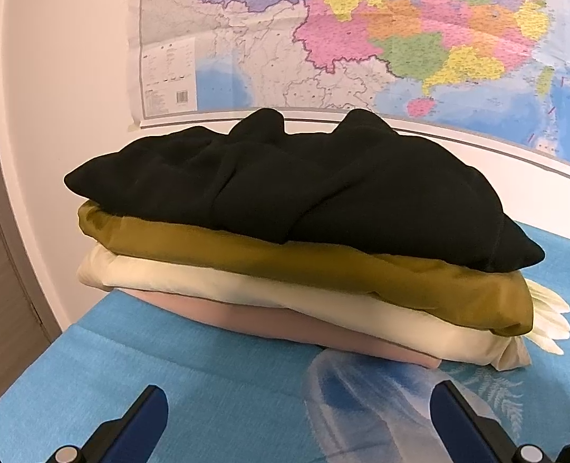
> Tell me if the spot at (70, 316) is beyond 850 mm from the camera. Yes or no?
yes
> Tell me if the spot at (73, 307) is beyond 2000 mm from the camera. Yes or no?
no
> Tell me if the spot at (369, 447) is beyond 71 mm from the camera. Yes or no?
yes
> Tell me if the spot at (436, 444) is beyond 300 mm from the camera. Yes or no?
no
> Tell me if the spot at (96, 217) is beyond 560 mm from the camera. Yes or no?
no
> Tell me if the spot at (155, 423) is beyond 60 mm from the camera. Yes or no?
yes
